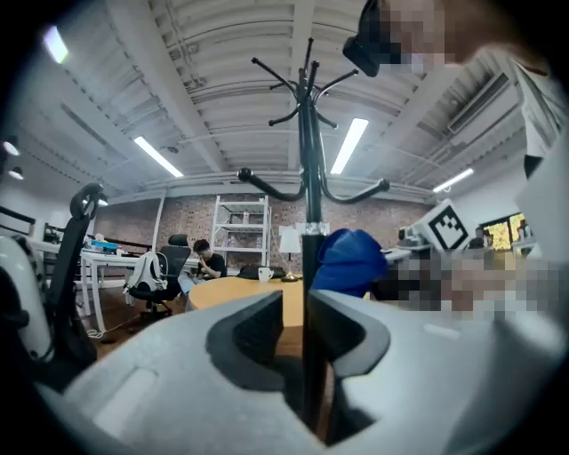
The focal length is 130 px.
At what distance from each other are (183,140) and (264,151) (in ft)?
4.657

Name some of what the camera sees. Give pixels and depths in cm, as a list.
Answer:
- shelf rack [243, 235]: 264.5 cm

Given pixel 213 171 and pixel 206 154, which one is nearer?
pixel 206 154

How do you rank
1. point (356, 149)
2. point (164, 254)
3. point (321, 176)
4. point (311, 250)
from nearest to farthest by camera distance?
point (311, 250)
point (321, 176)
point (164, 254)
point (356, 149)

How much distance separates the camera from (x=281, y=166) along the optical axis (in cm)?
282.9

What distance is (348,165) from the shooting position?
2.645 meters

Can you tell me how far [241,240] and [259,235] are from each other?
0.383 metres

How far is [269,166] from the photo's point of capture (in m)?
2.839

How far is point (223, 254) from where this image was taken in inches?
97.62

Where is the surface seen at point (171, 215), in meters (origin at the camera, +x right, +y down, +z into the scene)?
(-2.914, -0.282, 2.720)

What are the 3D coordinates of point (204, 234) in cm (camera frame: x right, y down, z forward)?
(-182.8, 16.2, 264.3)

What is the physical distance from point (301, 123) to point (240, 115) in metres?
2.011

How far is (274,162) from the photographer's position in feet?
8.830

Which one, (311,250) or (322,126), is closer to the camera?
(311,250)

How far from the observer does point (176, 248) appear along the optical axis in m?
1.434

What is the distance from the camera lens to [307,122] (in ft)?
0.893

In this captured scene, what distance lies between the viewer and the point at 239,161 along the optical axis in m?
2.620

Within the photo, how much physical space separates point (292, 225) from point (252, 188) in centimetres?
121.7
